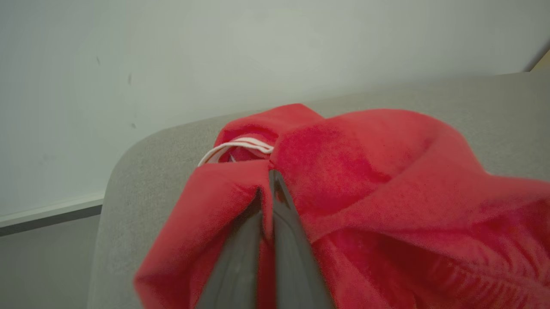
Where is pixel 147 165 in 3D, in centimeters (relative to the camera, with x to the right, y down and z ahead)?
(-14.8, -0.6, 24.2)

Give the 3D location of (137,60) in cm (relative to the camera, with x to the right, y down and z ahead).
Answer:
(-21.5, -17.4, 32.2)

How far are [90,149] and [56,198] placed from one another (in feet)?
0.645

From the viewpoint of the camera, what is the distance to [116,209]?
209 millimetres

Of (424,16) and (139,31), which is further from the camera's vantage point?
(424,16)

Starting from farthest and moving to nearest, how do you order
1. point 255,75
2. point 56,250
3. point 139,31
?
point 56,250, point 255,75, point 139,31

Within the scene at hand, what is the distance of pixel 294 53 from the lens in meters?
0.369

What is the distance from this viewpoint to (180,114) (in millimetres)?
408

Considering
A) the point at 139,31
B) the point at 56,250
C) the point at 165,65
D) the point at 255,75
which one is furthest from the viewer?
the point at 56,250

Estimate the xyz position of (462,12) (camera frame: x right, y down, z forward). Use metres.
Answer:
(0.352, -0.298, 0.370)

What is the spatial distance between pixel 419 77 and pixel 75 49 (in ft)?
2.103

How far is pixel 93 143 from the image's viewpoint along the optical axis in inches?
16.11

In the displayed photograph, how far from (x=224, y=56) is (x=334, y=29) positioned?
0.194m

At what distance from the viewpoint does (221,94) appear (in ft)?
1.301

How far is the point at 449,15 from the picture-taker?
1.215 ft

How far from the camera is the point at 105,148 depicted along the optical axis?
0.423m

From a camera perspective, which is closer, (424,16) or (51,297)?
(424,16)

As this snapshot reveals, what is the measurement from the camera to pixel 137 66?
1.078 feet

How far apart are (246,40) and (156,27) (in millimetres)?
132

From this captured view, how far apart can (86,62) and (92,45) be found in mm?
30

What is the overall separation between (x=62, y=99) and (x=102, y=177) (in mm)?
203

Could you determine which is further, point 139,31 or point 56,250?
point 56,250

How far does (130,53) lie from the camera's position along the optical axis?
31.2 cm
